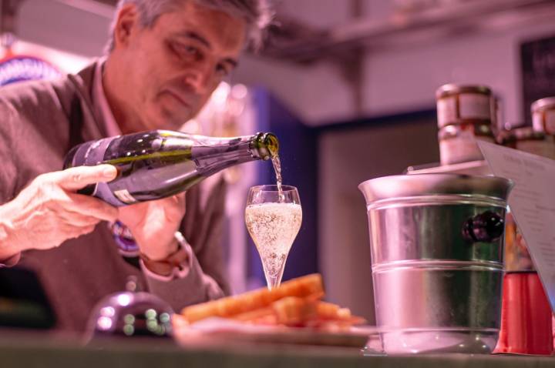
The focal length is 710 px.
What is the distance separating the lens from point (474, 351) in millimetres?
863

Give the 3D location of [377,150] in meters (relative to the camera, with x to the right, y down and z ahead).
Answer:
(0.80, -0.27, 5.65)

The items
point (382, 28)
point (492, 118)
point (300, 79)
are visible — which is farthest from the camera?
point (300, 79)

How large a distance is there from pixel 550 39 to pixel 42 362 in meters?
4.39

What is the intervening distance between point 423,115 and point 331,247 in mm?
1203

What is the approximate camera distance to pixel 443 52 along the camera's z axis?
4754 mm

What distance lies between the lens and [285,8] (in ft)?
17.7

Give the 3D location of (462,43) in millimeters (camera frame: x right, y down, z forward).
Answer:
(1220, -926, 4668)

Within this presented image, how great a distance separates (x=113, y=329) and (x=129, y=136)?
0.59m

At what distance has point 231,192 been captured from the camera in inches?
177

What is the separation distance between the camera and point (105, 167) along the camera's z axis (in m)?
0.91

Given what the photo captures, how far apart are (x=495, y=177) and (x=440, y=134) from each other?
1.15 feet

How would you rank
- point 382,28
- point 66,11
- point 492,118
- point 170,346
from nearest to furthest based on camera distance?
1. point 170,346
2. point 492,118
3. point 66,11
4. point 382,28

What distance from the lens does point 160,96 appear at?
1446 mm

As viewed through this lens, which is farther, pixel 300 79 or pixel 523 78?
pixel 300 79

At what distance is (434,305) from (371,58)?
4.46 meters

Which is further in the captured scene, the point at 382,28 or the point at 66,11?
the point at 382,28

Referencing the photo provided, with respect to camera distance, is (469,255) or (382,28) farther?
(382,28)

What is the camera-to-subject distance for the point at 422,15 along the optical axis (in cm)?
438

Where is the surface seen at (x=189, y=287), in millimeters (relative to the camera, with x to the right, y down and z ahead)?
(-158, 186, 1271)

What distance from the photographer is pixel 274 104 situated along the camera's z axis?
476 cm

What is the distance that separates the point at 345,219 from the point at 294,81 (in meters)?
1.13

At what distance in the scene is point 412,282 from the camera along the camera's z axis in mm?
871
